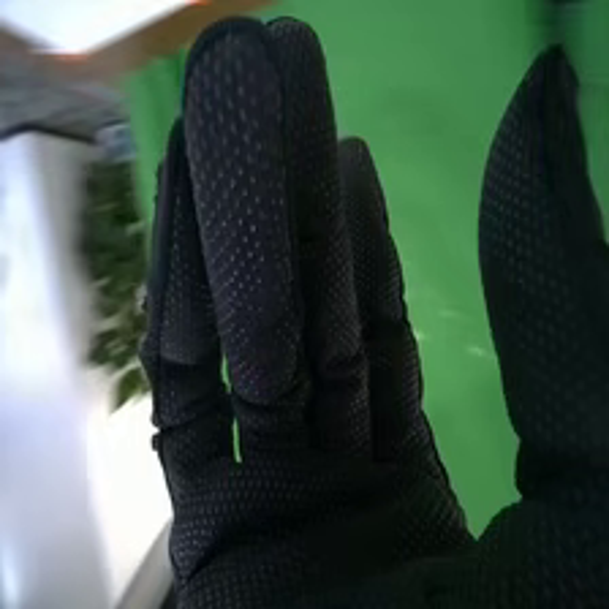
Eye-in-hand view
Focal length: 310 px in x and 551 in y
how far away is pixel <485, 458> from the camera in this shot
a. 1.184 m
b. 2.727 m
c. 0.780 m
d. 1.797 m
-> a
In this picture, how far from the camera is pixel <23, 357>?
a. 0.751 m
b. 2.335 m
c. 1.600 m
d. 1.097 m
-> b
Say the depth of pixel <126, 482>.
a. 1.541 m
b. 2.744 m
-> b
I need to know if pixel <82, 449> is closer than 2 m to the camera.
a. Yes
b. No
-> b
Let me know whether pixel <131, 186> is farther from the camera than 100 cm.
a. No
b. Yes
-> b
